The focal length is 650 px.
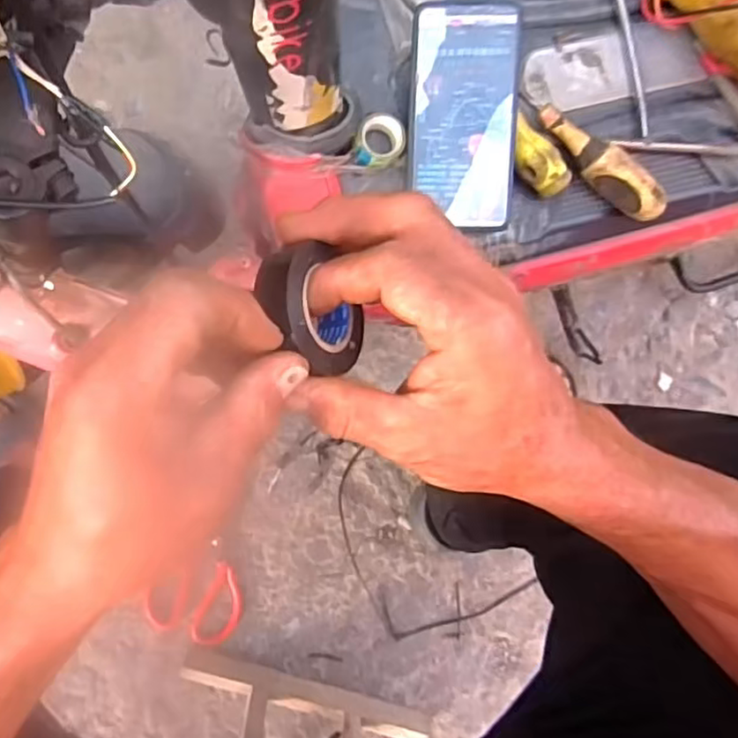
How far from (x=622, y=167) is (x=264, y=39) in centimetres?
29.9

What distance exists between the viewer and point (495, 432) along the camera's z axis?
0.845 feet

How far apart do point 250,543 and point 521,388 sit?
62.0 cm

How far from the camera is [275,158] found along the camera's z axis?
17.60 inches

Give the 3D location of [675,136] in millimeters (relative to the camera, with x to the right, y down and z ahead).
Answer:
(248, -193, 571)

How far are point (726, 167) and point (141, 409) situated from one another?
0.537 metres

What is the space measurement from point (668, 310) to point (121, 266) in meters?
0.736

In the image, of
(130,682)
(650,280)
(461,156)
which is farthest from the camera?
(650,280)

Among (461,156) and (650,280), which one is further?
(650,280)

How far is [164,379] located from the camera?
20.4cm

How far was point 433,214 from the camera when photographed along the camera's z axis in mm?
262

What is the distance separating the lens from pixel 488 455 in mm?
262

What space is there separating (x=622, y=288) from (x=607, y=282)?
2.4 cm

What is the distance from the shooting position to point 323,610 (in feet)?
2.689

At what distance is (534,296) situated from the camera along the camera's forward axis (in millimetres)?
939

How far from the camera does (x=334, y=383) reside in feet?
0.847

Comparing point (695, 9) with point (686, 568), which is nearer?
point (686, 568)

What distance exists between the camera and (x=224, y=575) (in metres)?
0.783

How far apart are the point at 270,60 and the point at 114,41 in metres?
0.653

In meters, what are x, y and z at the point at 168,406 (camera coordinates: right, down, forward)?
(-0.067, 0.012, 0.207)

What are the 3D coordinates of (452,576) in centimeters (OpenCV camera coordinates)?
(10.1, 26.6, 86.0)

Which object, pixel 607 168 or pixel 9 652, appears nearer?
pixel 9 652

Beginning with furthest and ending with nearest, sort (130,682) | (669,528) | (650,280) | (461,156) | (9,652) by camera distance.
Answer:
(650,280) → (130,682) → (461,156) → (669,528) → (9,652)
